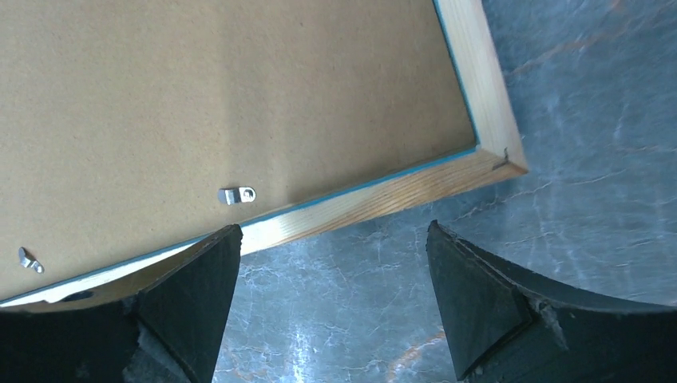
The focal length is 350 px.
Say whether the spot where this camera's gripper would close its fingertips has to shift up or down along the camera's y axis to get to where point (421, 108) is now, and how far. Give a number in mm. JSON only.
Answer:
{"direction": "up", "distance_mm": 55}

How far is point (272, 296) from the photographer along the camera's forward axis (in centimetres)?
20.8

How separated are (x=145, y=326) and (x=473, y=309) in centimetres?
8.4

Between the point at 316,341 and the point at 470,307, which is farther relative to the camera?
the point at 316,341

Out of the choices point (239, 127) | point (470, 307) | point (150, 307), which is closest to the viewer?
point (150, 307)

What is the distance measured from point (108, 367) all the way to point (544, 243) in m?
0.173

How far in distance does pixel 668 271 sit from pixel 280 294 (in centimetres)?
19.1

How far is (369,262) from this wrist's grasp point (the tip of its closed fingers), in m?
0.047

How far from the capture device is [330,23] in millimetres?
159

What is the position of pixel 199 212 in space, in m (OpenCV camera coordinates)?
(-0.078, 0.011, 0.195)

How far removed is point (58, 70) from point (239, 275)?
0.528 feet

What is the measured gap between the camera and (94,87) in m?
0.196

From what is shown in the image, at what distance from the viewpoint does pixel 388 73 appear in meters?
0.157

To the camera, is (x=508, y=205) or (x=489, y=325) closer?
(x=489, y=325)

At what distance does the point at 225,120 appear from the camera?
17.7cm

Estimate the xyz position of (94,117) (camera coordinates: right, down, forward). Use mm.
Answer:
(-141, -44, 199)

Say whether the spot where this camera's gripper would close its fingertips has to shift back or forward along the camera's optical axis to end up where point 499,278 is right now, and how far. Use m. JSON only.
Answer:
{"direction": "back", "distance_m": 0.064}

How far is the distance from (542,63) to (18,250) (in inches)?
13.51

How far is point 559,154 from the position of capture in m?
0.151

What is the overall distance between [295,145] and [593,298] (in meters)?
0.135

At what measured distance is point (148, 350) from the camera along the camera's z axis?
2.97 inches

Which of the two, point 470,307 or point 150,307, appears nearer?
point 150,307

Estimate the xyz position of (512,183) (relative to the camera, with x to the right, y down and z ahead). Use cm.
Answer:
(8.1, -0.4, 15.9)

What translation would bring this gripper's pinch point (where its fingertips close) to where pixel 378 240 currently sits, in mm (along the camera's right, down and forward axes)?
(23, 9, 33)

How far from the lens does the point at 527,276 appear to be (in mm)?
89

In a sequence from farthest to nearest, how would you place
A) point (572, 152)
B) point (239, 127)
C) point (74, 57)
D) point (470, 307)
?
point (74, 57)
point (239, 127)
point (572, 152)
point (470, 307)

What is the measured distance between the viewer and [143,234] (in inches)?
8.23
